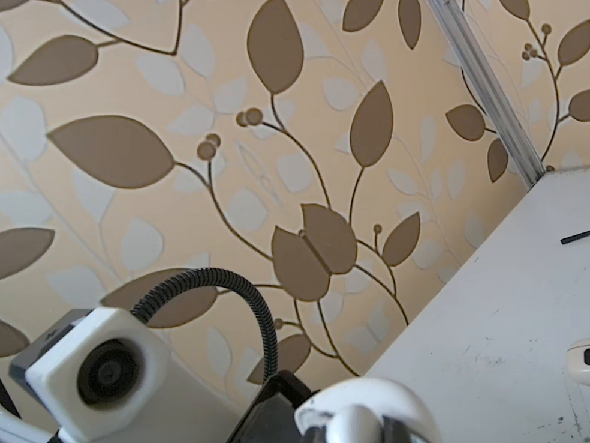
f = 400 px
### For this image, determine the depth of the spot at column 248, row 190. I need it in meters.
0.649 m.

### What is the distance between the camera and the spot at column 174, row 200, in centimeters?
61.9 cm.

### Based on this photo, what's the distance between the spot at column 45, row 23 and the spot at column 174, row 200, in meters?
0.260 m.

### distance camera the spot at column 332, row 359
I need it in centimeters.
69.0 cm.

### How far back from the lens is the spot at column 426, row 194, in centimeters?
74.5 cm.

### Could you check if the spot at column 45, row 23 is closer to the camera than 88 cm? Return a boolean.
True

